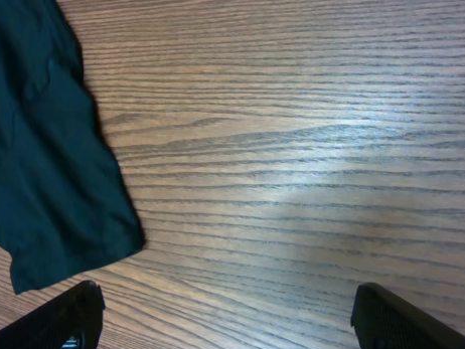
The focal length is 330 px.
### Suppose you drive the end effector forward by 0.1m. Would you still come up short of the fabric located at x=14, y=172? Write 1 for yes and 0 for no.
1

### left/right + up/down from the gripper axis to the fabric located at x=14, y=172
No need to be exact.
Left: 8in and down: 2in

